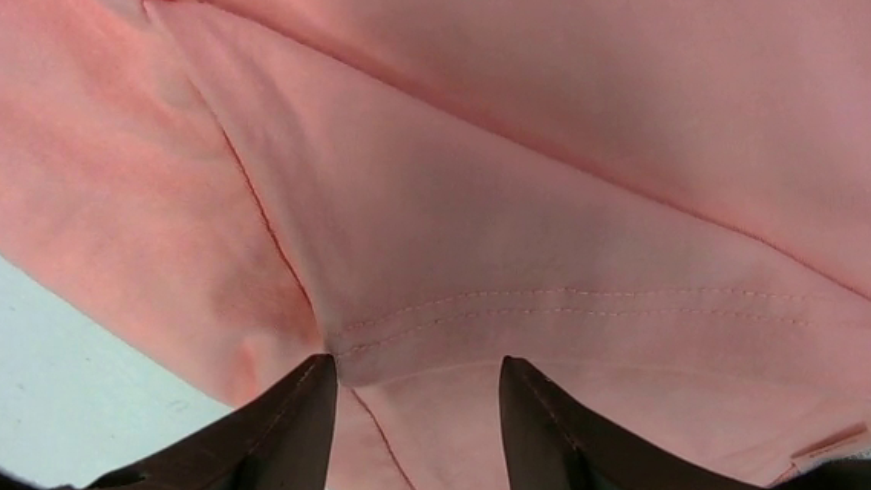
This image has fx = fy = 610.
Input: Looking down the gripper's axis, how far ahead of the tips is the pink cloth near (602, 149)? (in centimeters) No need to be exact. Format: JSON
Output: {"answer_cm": 3}
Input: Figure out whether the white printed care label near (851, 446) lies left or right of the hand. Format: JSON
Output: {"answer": "right"}
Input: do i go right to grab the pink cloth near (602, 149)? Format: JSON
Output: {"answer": true}
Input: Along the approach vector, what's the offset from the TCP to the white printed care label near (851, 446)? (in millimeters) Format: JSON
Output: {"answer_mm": 6}
